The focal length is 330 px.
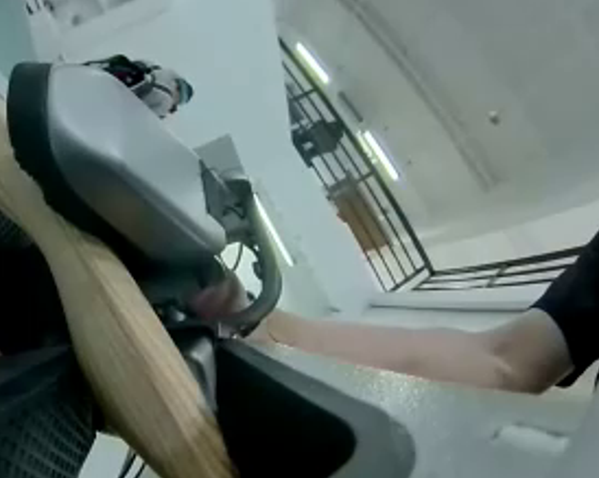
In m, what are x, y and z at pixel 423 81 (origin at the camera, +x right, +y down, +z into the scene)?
(2.307, -2.597, 5.694)

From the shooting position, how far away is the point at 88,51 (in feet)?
7.087

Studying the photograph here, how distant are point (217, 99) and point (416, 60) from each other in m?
4.514

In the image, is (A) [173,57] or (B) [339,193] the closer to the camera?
(A) [173,57]

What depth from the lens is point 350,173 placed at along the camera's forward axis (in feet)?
15.363

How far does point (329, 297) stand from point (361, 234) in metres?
0.953

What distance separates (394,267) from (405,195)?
134.19 inches

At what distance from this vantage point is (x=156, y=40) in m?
2.386

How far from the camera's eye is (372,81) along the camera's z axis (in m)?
6.517

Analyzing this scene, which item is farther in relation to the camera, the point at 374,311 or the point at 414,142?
the point at 414,142

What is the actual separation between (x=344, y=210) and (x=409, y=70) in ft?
10.306

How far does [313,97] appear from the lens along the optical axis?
476.6 cm

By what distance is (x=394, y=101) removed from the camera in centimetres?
641.9

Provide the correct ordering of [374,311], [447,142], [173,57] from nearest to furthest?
1. [173,57]
2. [374,311]
3. [447,142]

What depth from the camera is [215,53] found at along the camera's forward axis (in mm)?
2546

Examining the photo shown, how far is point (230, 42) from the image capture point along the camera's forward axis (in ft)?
8.535

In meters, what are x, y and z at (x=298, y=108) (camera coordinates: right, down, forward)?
(0.063, -1.837, 4.619)

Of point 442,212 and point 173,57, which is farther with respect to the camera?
point 442,212

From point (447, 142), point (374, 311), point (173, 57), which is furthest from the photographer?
point (447, 142)

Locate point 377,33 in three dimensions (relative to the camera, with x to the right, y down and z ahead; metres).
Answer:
(1.677, -3.634, 5.721)

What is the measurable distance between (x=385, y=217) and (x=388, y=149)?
316.6 centimetres

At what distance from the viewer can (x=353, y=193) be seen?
4618mm

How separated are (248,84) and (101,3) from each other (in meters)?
1.577
